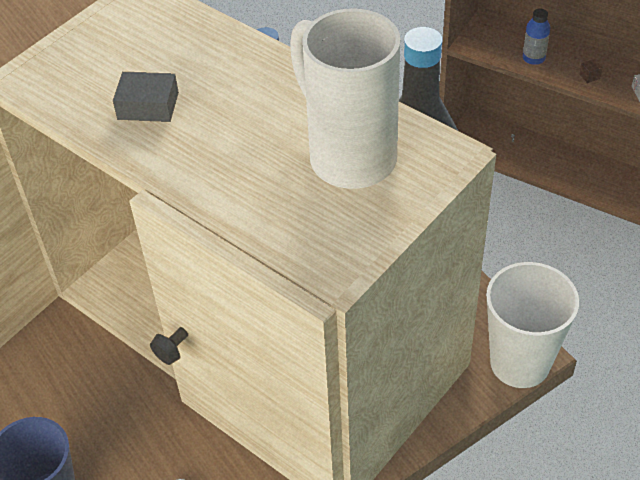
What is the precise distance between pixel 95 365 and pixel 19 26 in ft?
1.787

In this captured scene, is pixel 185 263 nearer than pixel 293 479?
Yes

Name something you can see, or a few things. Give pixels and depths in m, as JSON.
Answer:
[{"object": "block", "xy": [146, 96], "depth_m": 0.818}, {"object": "cup", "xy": [528, 310], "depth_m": 0.993}]

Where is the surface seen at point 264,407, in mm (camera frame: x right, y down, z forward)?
(-45, 136, 866)

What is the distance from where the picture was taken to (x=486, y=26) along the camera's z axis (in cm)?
229.9

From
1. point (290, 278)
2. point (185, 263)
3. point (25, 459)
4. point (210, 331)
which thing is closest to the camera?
point (290, 278)

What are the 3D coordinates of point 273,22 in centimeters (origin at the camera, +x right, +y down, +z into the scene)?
(-12.3, -57.5, 281.4)

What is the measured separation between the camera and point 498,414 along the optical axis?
3.203ft

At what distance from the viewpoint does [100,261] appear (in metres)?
1.093

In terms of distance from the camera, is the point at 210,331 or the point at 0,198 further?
the point at 0,198

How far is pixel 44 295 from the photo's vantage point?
105.7 centimetres

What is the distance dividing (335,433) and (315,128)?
239mm

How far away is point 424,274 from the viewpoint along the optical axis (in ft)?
2.597

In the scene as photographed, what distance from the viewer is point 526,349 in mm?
928

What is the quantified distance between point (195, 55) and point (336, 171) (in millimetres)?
190

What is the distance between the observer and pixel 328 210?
763mm

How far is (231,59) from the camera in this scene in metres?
0.873

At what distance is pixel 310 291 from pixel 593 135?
1.830 m
